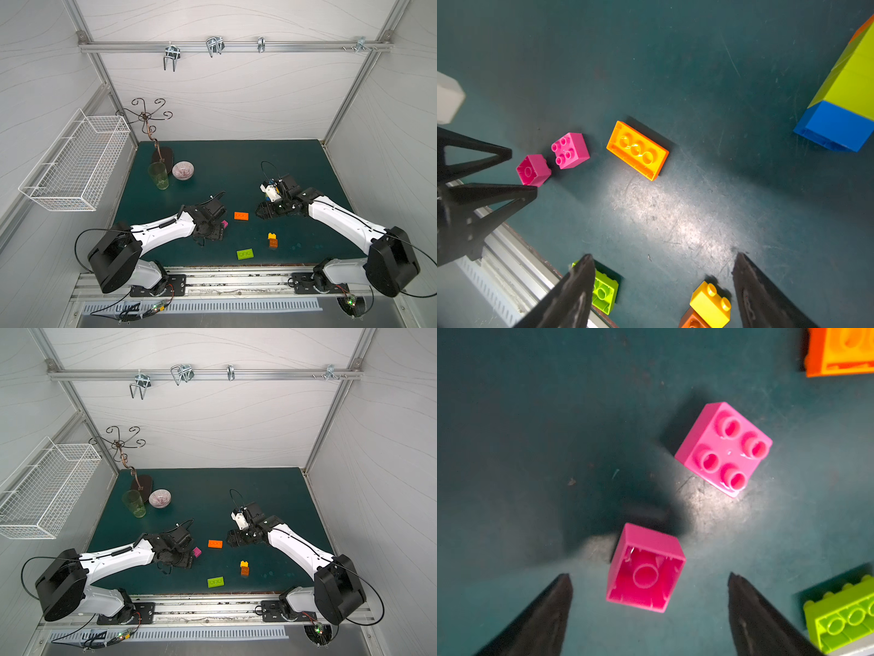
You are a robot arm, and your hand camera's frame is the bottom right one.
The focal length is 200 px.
Tell me how far into the scene the magenta brick at (645, 570) sits, measured from the camera. -> The magenta brick at (645, 570) sits about 10cm away.
